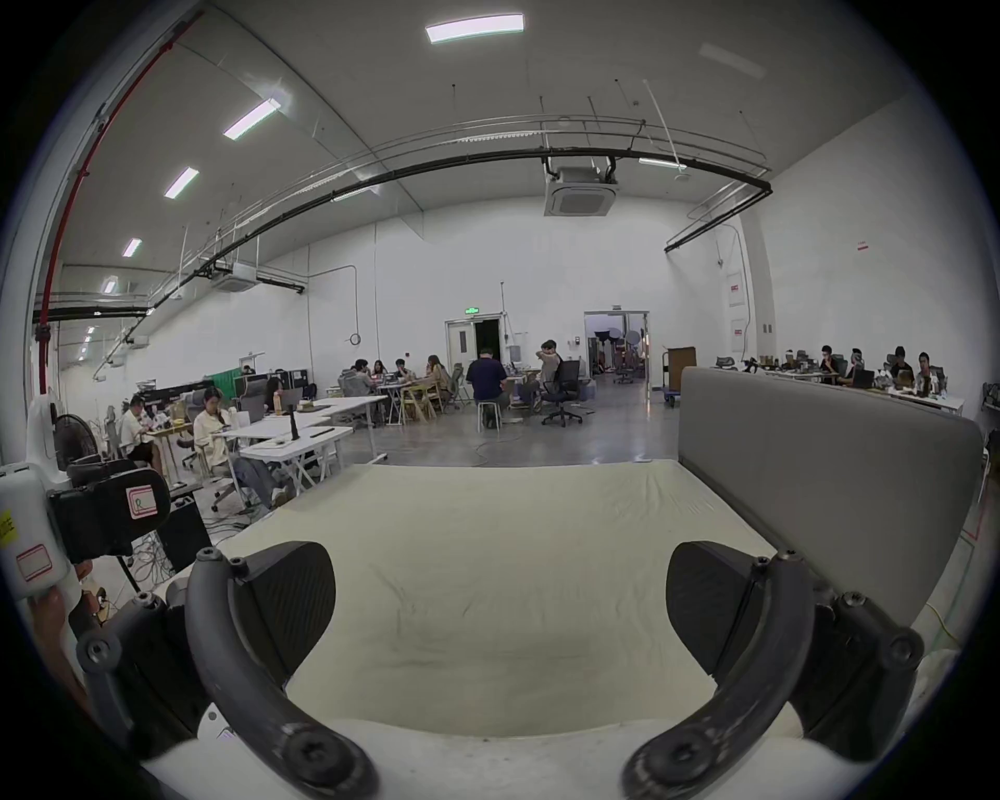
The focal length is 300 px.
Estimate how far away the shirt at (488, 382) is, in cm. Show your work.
Physical size ~ 60.1 cm
Opposite edges: (479, 358), (495, 398)
Size in pixels = sqrt((495 - 479)**2 + (398 - 358)**2) = 43 px
Distance from the camera = focal length * physical size / size in pixels = 300 * 60.1 / 43 = 419.3 cm
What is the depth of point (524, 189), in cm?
626.1
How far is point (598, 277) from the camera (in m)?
6.813
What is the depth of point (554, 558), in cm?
81.2
